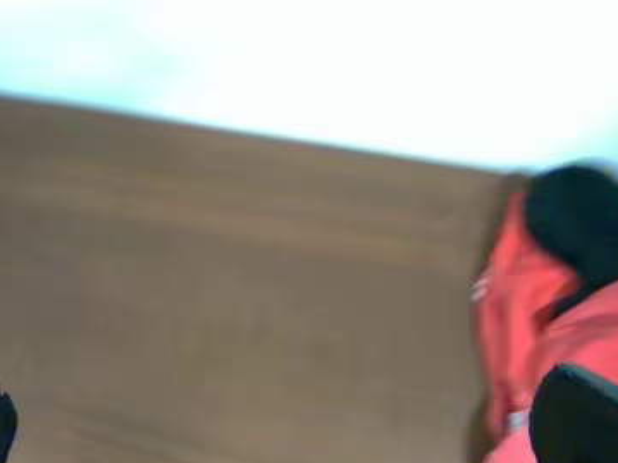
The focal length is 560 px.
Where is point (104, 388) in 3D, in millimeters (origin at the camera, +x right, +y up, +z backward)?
(-213, -163, -562)

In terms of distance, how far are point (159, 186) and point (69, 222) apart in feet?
0.377

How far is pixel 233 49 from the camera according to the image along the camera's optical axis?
1.953 feet

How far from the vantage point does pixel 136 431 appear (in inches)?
21.37

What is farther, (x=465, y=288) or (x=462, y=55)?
(x=465, y=288)

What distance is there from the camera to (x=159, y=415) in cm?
55.1

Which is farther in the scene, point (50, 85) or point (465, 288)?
point (50, 85)

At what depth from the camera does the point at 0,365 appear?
56.8 cm

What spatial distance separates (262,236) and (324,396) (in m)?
0.195

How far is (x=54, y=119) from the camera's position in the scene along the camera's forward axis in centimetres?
71.8

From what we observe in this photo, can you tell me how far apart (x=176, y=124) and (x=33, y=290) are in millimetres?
271

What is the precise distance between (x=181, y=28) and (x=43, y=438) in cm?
44.3

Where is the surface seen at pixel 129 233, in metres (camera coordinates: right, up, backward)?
(-0.211, -0.002, -0.645)

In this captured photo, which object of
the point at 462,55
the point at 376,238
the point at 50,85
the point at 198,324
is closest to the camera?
the point at 462,55

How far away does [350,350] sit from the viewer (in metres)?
0.590

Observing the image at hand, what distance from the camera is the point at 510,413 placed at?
0.540m

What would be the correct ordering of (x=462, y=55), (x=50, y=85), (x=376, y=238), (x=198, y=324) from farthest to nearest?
1. (x=50, y=85)
2. (x=376, y=238)
3. (x=198, y=324)
4. (x=462, y=55)

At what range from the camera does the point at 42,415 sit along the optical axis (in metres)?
0.546

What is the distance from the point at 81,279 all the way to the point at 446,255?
415mm

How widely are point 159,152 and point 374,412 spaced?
0.404m

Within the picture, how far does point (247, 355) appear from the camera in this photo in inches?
22.95

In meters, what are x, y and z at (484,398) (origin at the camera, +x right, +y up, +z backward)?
(0.177, -0.169, -0.571)

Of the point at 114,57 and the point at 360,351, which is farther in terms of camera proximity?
the point at 114,57
